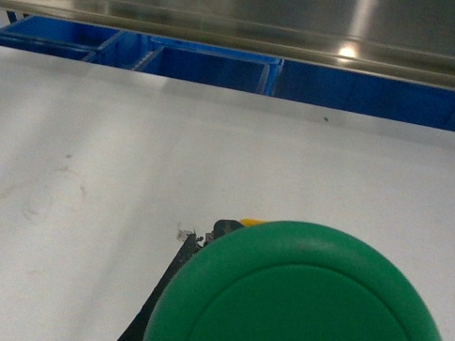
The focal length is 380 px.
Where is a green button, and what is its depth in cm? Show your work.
Location: (294, 315)
Edge pixels: (158, 300), (422, 300)
Span in the image = 422 - 158 = 264 px
Real span ≈ 4.8 cm
Depth = focal length * real span / span in the image = 380 * 4.8 / 264 = 6.9 cm
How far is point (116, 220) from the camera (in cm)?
34.5
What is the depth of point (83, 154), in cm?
40.4
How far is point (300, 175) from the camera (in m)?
0.404
